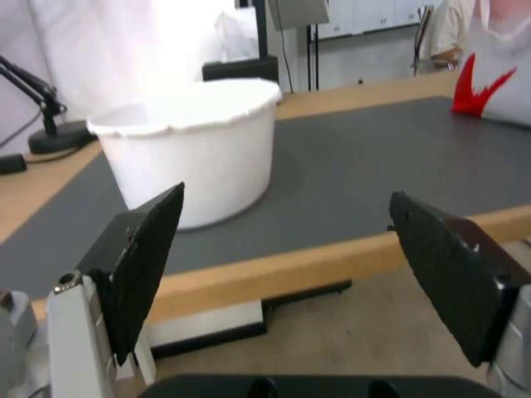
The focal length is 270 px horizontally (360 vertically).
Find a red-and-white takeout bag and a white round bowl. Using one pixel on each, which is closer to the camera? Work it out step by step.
Red-and-white takeout bag: pixel (493, 82), depth ≈ 44.5 cm
White round bowl: pixel (193, 150), depth ≈ 26.3 cm
Depths: 26.3 < 44.5
Closer: white round bowl
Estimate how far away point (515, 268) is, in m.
0.07
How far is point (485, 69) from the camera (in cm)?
45.1
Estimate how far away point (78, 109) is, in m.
0.79
